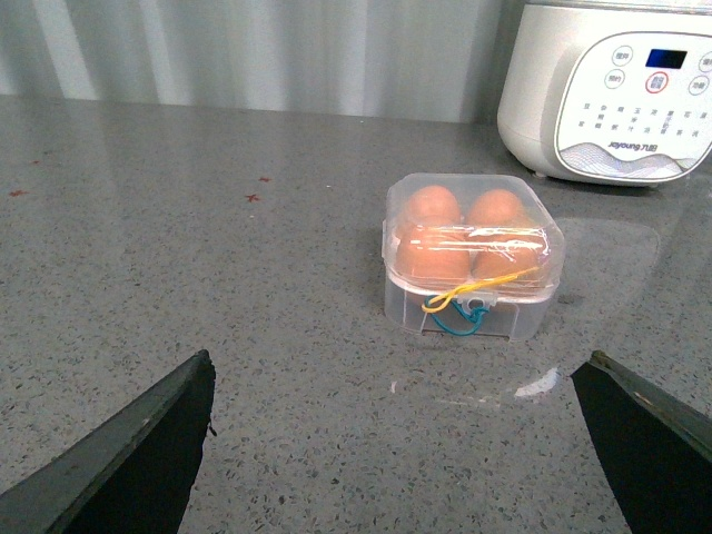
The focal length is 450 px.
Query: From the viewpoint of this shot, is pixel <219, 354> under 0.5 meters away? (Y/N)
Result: Y
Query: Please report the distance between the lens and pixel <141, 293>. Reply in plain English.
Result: The distance between the lens and pixel <141, 293> is 0.275 meters.
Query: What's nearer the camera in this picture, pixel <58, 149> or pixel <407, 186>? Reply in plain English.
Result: In the depth comparison of pixel <58, 149> and pixel <407, 186>, the closer one is pixel <407, 186>.
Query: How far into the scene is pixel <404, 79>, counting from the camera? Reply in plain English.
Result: Pixel <404, 79> lies at roughly 0.664 meters from the camera.
